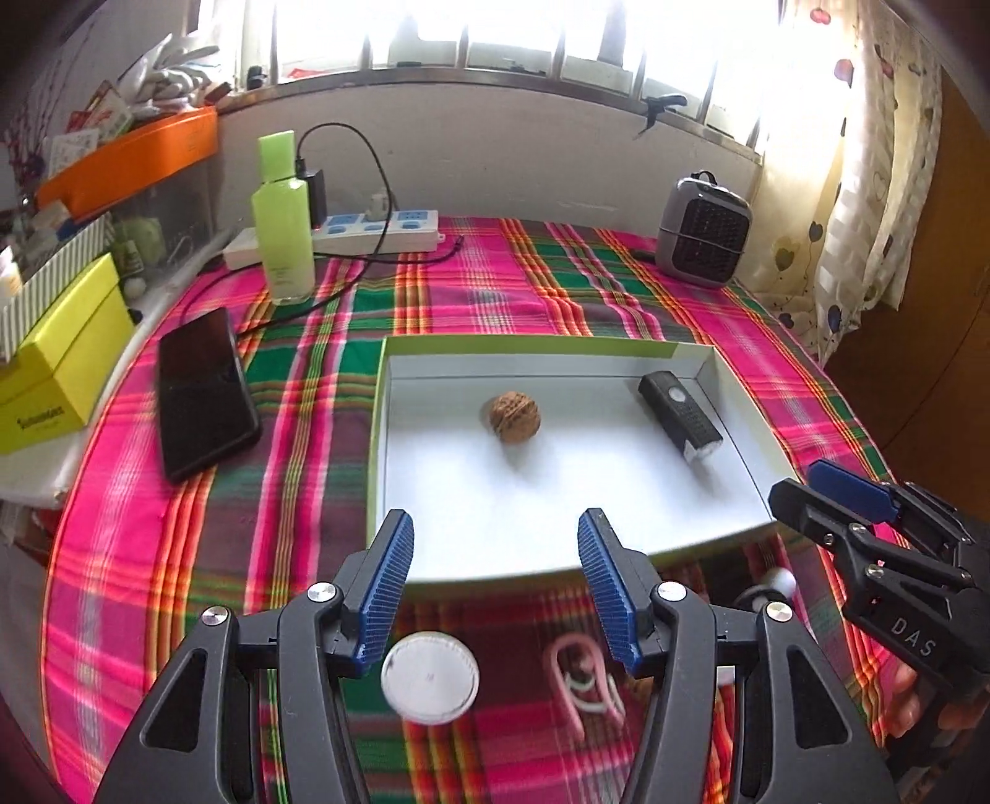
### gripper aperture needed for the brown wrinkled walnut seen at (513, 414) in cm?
2.7 centimetres

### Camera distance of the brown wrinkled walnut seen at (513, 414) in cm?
20.2 centimetres

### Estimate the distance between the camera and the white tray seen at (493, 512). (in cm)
18.8 centimetres

